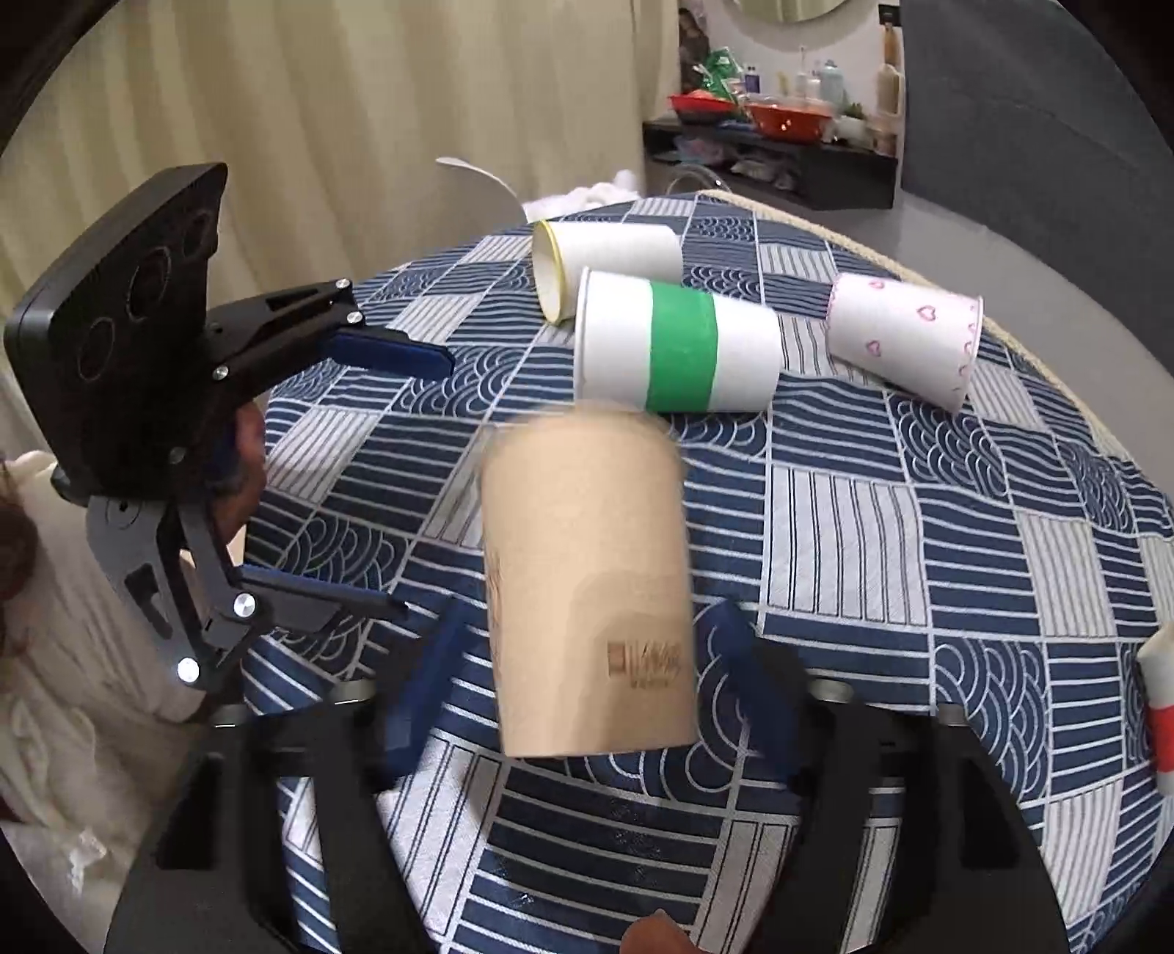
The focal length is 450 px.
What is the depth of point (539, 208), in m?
0.88
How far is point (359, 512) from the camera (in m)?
0.20
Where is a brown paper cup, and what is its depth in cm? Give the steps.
Location: (580, 492)
Endpoints: (487, 588), (688, 574)
Span in pixels = sqrt((688 - 487)^2 + (588 - 574)^2) = 201 px
Physical span ≈ 4.8 cm
Depth = focal length * physical span / span in pixels = 450 * 4.8 / 201 = 10.7 cm
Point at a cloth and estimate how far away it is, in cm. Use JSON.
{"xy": [943, 514], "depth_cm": 16.0}
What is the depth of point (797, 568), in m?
0.16
